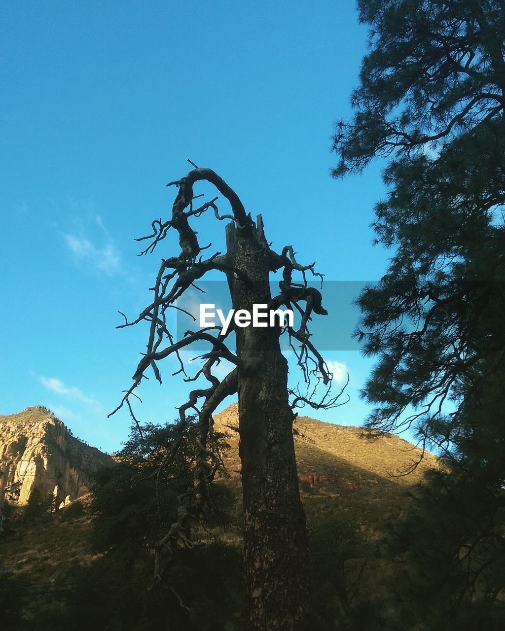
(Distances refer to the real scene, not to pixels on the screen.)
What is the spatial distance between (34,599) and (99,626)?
3.94m

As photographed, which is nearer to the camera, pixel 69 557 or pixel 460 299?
pixel 460 299

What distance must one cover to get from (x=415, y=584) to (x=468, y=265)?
3666 millimetres

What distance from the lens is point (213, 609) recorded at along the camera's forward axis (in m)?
12.7

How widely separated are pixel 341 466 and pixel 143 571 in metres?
29.1

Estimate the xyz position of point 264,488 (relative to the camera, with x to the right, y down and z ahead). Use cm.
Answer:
(10, 155, 408)

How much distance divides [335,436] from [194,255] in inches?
2126

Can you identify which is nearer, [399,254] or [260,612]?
[260,612]

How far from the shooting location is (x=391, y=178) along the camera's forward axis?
6.86 meters

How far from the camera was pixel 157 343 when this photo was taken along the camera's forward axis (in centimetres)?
445

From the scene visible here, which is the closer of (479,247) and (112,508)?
(479,247)

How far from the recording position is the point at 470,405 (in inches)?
209

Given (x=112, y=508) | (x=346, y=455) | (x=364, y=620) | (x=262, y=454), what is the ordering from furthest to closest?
(x=346, y=455) → (x=112, y=508) → (x=364, y=620) → (x=262, y=454)

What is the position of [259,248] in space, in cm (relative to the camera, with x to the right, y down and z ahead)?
(9, -88, 596)

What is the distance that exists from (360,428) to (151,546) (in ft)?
39.1

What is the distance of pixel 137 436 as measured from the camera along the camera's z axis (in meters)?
19.4

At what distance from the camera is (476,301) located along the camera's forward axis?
5055 millimetres

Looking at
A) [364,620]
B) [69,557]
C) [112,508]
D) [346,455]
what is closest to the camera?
[364,620]

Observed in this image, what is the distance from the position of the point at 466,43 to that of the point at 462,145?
2529 millimetres

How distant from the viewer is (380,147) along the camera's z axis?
686 cm

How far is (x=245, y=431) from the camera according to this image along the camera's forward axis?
448 centimetres

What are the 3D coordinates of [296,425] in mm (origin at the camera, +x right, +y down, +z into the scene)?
(4558, 11460, 47406)

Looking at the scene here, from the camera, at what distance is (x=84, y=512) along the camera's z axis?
3097 centimetres
